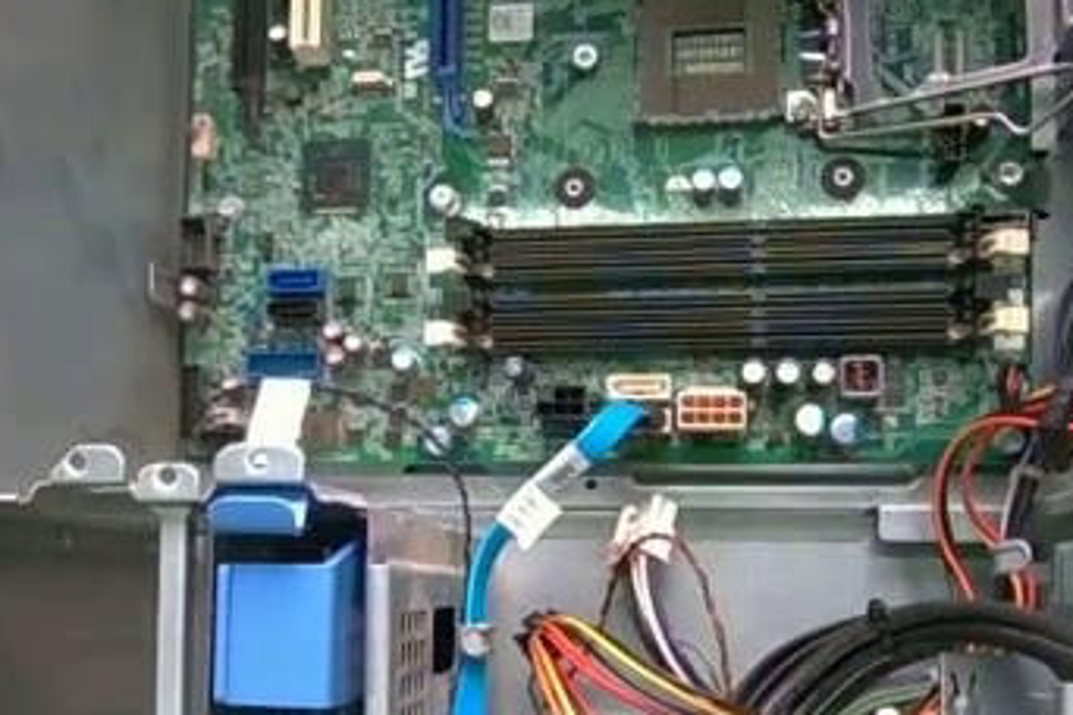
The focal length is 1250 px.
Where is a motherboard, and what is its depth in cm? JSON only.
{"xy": [556, 29], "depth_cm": 36.4}
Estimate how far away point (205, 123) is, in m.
0.38
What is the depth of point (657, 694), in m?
0.29
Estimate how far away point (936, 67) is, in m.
0.34
